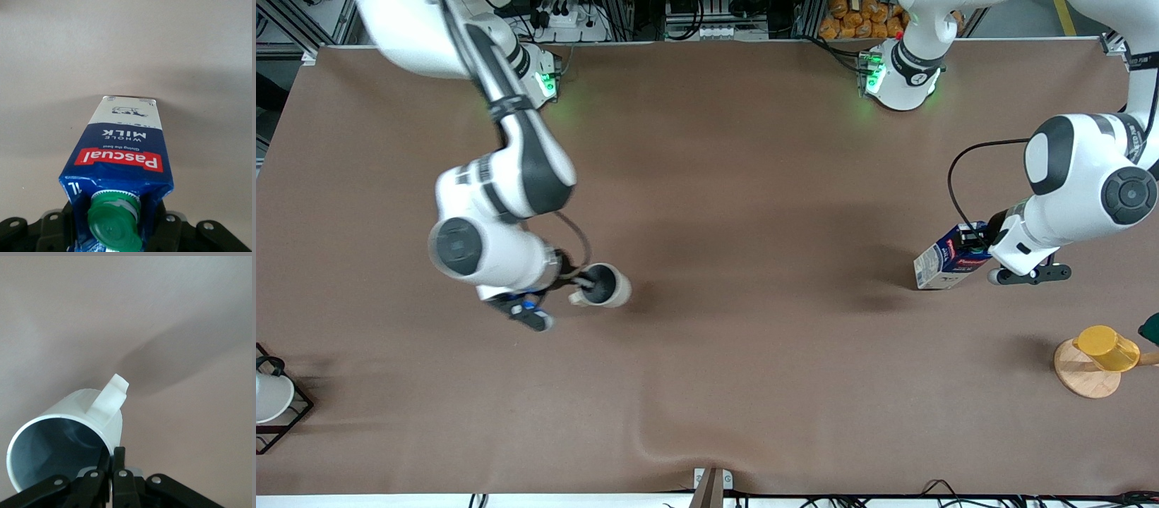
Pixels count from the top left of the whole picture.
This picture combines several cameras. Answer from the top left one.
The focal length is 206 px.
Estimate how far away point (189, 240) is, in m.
0.105
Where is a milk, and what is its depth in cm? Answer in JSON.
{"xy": [126, 152], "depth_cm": 14.8}
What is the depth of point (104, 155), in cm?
14.2
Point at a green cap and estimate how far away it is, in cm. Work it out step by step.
Pixel: (115, 225)
Opposite edges: (87, 222), (138, 222)
Span in the image = 138 - 87 = 51 px
Real span ≈ 3.0 cm
Depth = focal length · real span / span in the image = 206 · 3.0 / 51 = 12.1 cm
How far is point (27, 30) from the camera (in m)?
0.292
